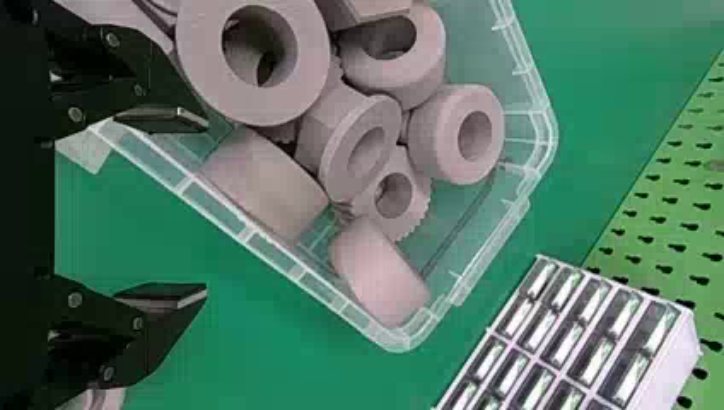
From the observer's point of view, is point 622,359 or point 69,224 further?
point 622,359

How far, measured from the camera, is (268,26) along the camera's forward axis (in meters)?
0.268

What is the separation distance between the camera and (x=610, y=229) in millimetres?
767

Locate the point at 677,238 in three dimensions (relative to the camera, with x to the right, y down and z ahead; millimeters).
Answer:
(585, 56, 680)

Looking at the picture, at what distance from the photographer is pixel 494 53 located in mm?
332

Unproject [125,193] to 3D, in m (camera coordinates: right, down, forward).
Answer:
(-0.204, -0.012, 0.313)

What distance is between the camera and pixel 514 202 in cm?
36.6

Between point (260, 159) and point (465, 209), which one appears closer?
point (260, 159)

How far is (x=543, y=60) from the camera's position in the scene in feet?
1.823

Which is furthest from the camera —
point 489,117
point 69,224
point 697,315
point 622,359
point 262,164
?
point 697,315

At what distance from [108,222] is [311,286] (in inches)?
7.54

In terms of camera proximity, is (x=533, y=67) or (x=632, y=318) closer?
(x=533, y=67)

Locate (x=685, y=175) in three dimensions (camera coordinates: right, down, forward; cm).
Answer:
(65.5, -6.8, 74.2)

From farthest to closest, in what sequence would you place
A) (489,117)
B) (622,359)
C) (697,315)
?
(697,315) > (622,359) > (489,117)

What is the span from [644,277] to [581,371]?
289 millimetres

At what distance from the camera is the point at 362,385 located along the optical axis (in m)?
0.509

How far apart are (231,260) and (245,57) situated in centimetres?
19.6

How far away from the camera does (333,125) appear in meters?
0.281

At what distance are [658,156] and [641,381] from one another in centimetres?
56.3

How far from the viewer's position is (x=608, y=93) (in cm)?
66.7

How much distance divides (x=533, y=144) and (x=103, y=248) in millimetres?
421

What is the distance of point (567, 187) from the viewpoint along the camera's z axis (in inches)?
26.25

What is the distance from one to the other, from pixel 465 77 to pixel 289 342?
352mm
